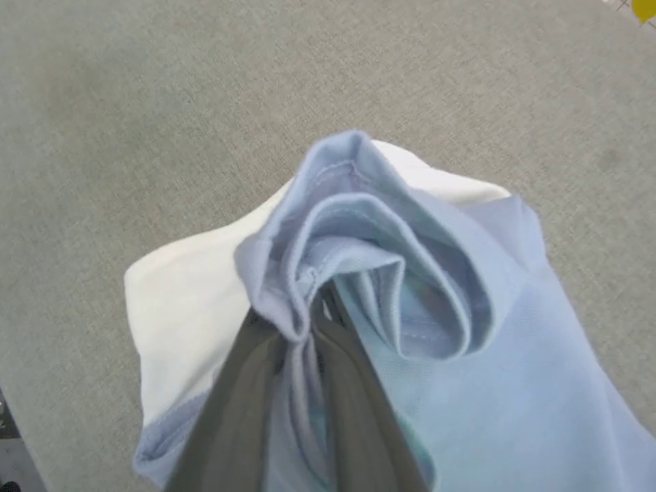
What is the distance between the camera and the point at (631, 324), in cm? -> 17.2 cm.
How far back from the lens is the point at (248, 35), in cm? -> 20.5 cm.
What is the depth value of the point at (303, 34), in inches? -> 8.2 in.
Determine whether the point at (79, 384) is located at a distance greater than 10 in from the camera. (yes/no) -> No.
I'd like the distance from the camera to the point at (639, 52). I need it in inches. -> 9.6 in.
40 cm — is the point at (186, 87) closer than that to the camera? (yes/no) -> Yes.
